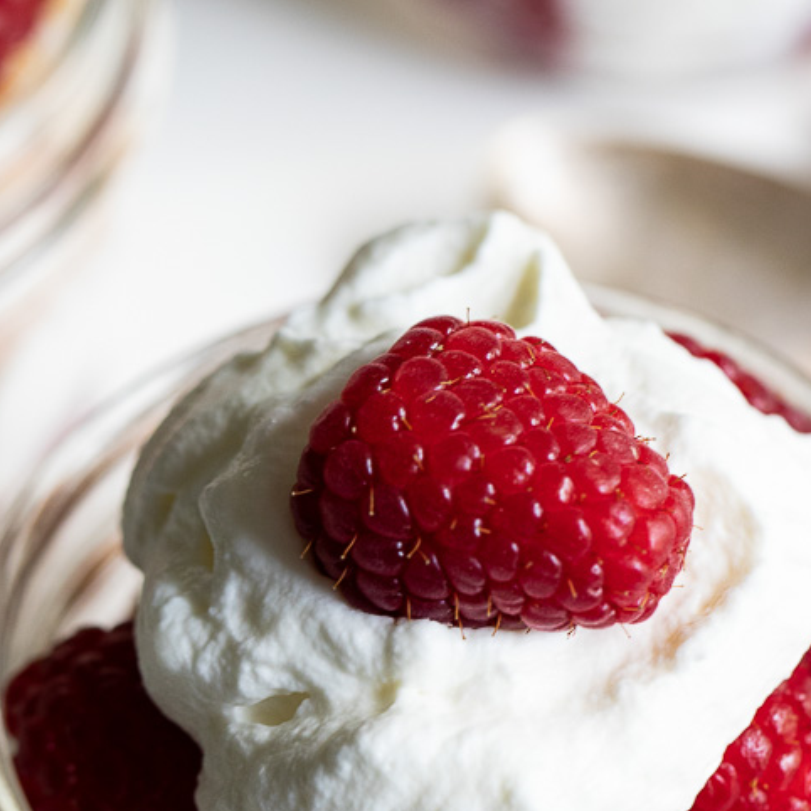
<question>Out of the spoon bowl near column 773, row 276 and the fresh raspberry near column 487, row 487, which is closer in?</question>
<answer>fresh raspberry</answer>
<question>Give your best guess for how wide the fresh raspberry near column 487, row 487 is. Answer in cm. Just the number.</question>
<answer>2.0</answer>
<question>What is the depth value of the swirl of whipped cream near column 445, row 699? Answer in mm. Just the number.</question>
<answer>271</answer>
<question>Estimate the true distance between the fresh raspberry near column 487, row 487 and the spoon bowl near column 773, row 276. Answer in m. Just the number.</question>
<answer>0.136</answer>
